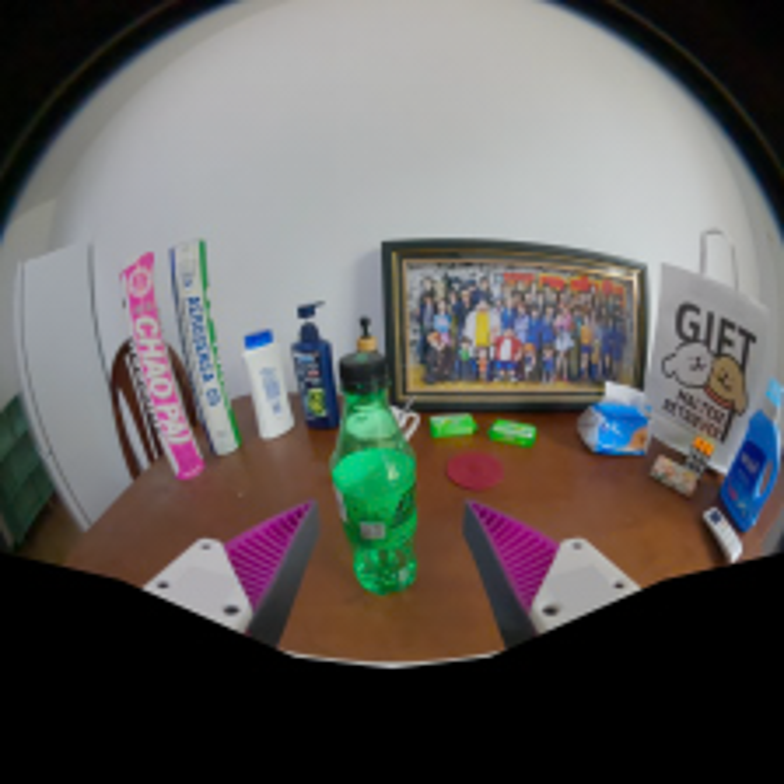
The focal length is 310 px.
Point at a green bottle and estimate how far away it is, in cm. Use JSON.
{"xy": [372, 467], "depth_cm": 20.5}
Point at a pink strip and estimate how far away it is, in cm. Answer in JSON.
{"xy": [176, 435], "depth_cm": 41.3}
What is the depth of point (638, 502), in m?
0.32
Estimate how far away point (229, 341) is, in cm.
73.8
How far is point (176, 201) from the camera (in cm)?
57.5
